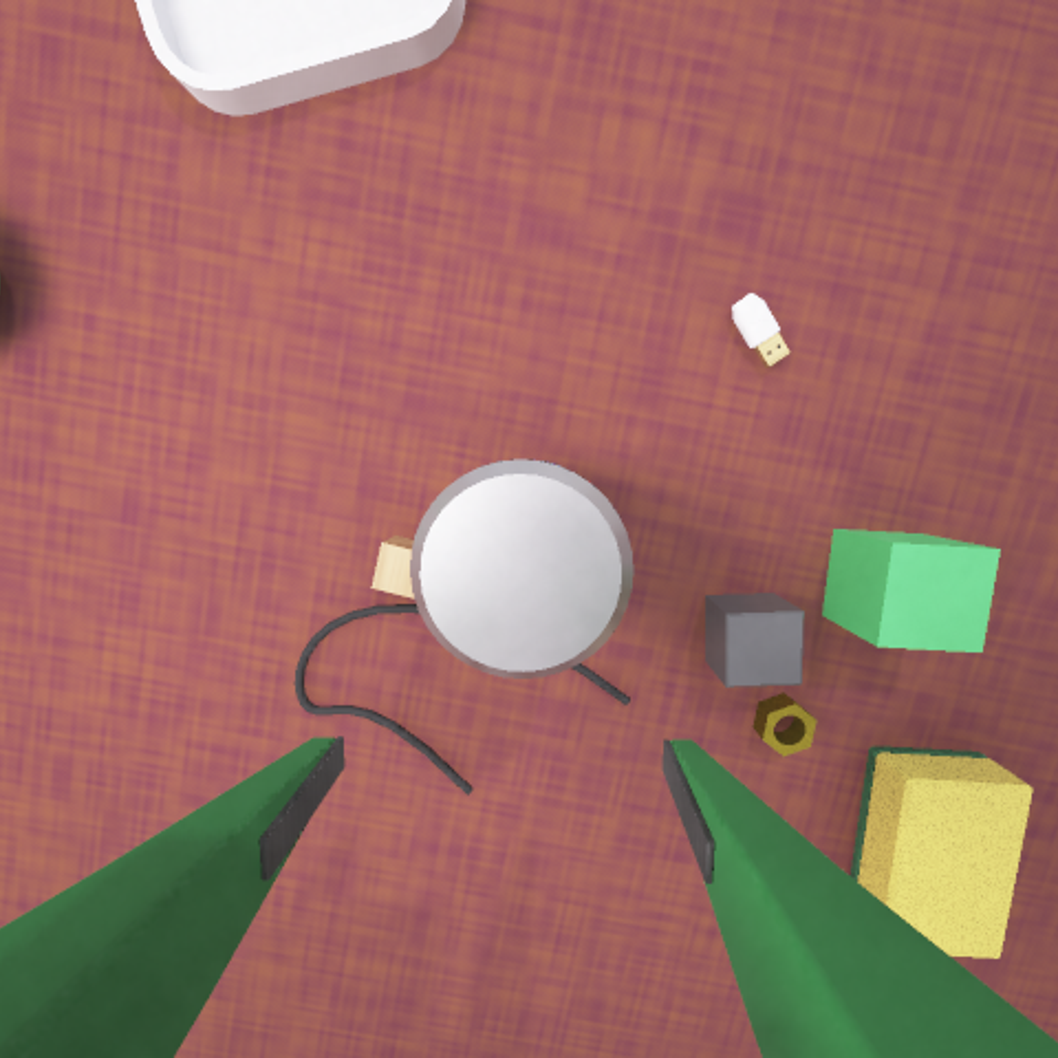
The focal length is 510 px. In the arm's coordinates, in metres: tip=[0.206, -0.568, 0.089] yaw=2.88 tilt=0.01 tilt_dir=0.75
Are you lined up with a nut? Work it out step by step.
Nut: at (792, 732)
Where the gripper would land: (528, 598)
Error right in the picture ≈ 0.144 m
Error up in the picture ≈ -0.071 m
Picture right, in the arm's axes = (cos(yaw), sin(yaw)) = (cos(2.88), sin(2.88)) = (-0.966, 0.259)
Picture up, in the arm's axes = (-sin(yaw), cos(yaw)) = (-0.259, -0.966)
Move = error right · picture right + error up · picture up = 0.144 · (-0.966, 0.259) + (-0.071) · (-0.259, -0.966) = (-0.121, 0.106) m
New position = tip + move = (0.206, -0.568) + (-0.121, 0.106) = (0.085, -0.462) m
Length of the move = √((-0.121)² + 0.106²) = 0.161 m
Lined up (within 0.02 m)? 0.161 ≥ 0.02, so no
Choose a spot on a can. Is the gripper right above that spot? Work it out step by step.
Can: at (521, 569)
Where the gripper would land: (528, 598)
Error right in the picture ≈ 0.003 m
Error up in the picture ≈ 0.042 m
Picture right, in the arm's axes = (cos(yaw), sin(yaw)) = (cos(2.88), sin(2.88)) = (-0.966, 0.259)
Picture up, in the arm's axes = (-sin(yaw), cos(yaw)) = (-0.259, -0.966)
Move = error right · picture right + error up · picture up = 0.003 · (-0.966, 0.259) + 0.042 · (-0.259, -0.966) = (-0.014, -0.040) m
New position = tip + move = (0.206, -0.568) + (-0.014, -0.040) = (0.192, -0.608) m
Length of the move = √((-0.014)² + (-0.040)²) = 0.042 m
Lined up (within 0.02 m)? 0.042 ≥ 0.02, so no
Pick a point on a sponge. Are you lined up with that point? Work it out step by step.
Sponge: at (942, 843)
Where the gripper would land: (528, 598)
Error right in the picture ≈ 0.209 m
Error up in the picture ≈ -0.113 m
Picture right, in the arm's axes = (cos(yaw), sin(yaw)) = (cos(2.88), sin(2.88)) = (-0.966, 0.259)
Picture up, in the arm's axes = (-sin(yaw), cos(yaw)) = (-0.259, -0.966)
Move = error right · picture right + error up · picture up = 0.209 · (-0.966, 0.259) + (-0.113) · (-0.259, -0.966) = (-0.173, 0.163) m
New position = tip + move = (0.206, -0.568) + (-0.173, 0.163) = (0.033, -0.405) m
Length of the move = √((-0.173)² + 0.163²) = 0.238 m
Lined up (within 0.02 m)? 0.238 ≥ 0.02, so no
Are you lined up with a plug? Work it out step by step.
Plug: at (759, 329)
Where the gripper would land: (528, 598)
Error right in the picture ≈ 0.109 m
Error up in the picture ≈ 0.137 m
Picture right, in the arm's axes = (cos(yaw), sin(yaw)) = (cos(2.88), sin(2.88)) = (-0.966, 0.259)
Picture up, in the arm's axes = (-sin(yaw), cos(yaw)) = (-0.259, -0.966)
Move = error right · picture right + error up · picture up = 0.109 · (-0.966, 0.259) + 0.137 · (-0.259, -0.966) = (-0.141, -0.104) m
New position = tip + move = (0.206, -0.568) + (-0.141, -0.104) = (0.065, -0.672) m
Length of the move = √((-0.141)² + (-0.104)²) = 0.175 m
Lined up (within 0.02 m)? 0.175 ≥ 0.02, so no
